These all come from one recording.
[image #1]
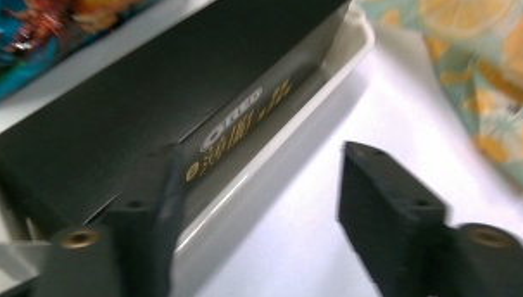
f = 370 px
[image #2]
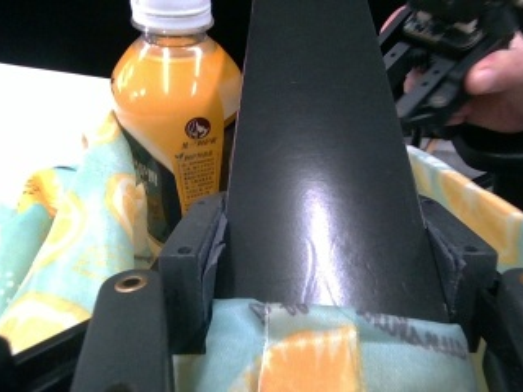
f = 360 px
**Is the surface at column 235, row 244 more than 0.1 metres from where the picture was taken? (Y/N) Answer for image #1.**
Y.

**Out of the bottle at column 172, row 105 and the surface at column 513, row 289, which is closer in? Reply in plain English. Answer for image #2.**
Should be the surface at column 513, row 289.

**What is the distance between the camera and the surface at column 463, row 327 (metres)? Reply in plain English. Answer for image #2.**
Its depth is about 0.073 metres.

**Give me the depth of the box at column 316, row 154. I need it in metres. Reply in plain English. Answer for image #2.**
The depth is 0.099 metres.

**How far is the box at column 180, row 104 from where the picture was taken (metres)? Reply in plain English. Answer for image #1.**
Approximately 0.143 metres.

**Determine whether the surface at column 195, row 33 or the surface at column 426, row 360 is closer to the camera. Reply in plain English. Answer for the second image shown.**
Should be the surface at column 426, row 360.

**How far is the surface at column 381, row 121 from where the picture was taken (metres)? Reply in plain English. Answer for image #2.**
0.104 metres from the camera.

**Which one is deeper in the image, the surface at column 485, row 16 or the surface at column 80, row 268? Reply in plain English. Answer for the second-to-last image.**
That would be the surface at column 485, row 16.

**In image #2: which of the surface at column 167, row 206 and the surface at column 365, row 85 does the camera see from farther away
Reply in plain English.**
The surface at column 167, row 206 is the farther one.

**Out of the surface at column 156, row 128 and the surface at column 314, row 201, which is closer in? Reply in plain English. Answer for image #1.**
The closer one is the surface at column 156, row 128.

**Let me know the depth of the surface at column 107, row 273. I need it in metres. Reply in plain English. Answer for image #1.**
It's 0.058 metres away.

